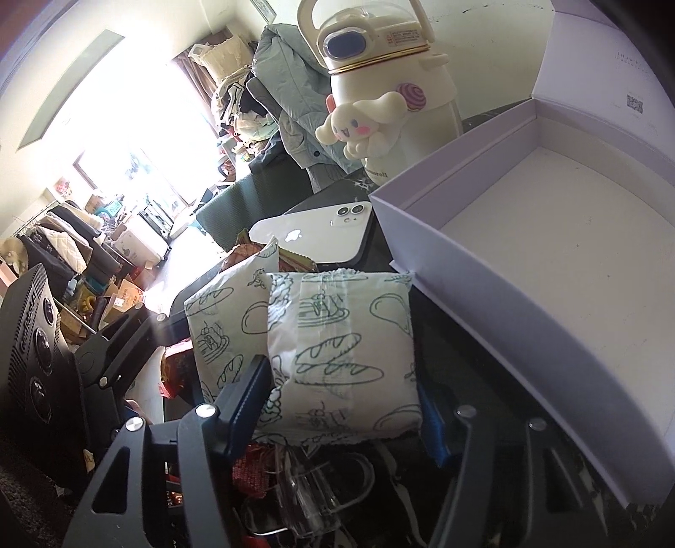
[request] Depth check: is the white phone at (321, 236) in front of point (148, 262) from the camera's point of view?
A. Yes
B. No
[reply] A. Yes
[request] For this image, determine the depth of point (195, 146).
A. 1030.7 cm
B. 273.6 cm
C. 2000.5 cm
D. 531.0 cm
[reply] B. 273.6 cm
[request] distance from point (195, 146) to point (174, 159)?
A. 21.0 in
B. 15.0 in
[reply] B. 15.0 in
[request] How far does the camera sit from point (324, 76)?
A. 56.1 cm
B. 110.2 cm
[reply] A. 56.1 cm
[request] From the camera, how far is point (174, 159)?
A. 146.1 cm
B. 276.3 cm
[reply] B. 276.3 cm
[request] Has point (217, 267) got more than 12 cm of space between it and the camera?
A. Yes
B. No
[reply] A. Yes
